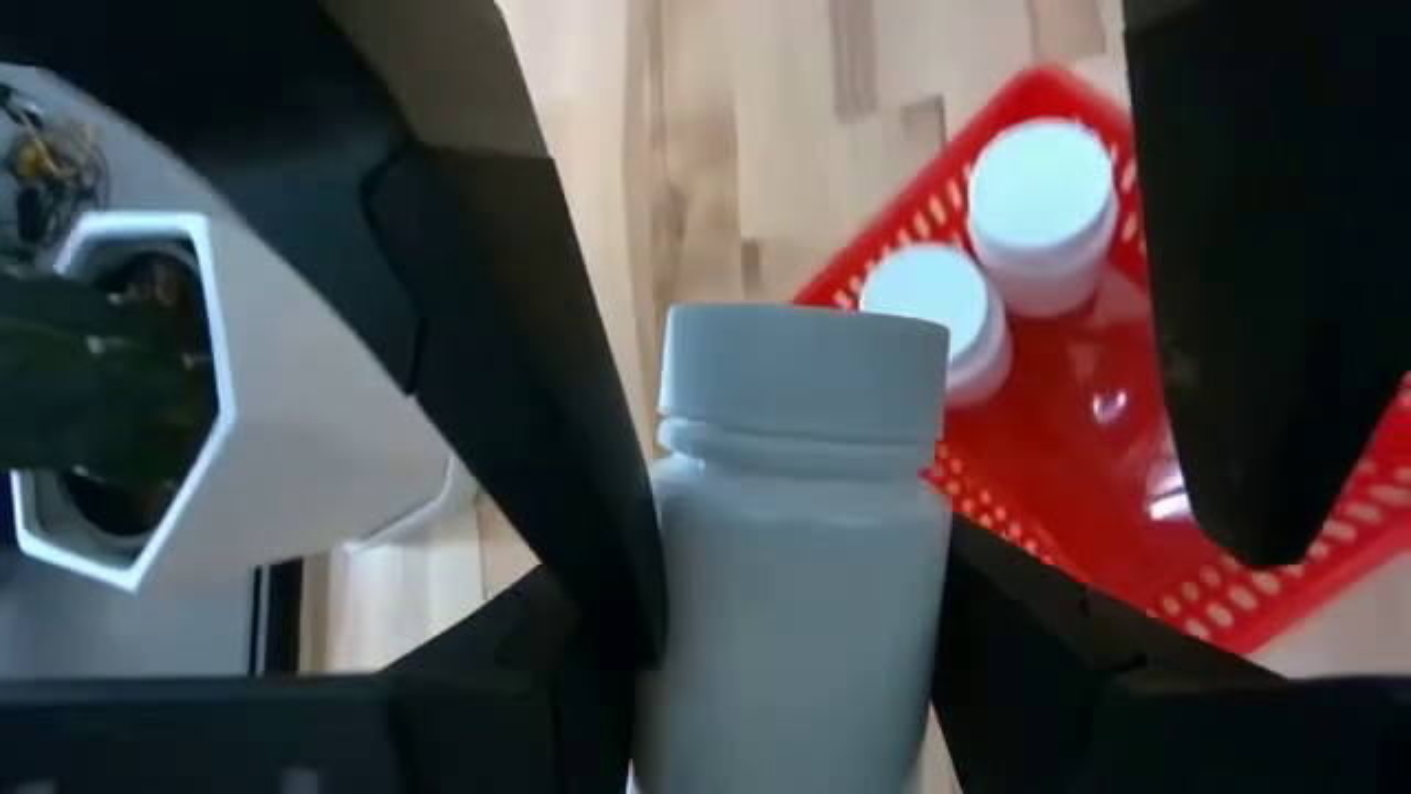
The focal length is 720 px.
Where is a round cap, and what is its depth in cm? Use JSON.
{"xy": [785, 371], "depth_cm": 8.3}
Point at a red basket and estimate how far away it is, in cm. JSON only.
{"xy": [1054, 459], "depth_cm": 24.8}
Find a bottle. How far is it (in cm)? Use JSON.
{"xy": [805, 519], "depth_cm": 8.1}
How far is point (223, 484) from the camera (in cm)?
23.9
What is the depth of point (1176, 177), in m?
0.071
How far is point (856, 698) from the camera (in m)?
0.084
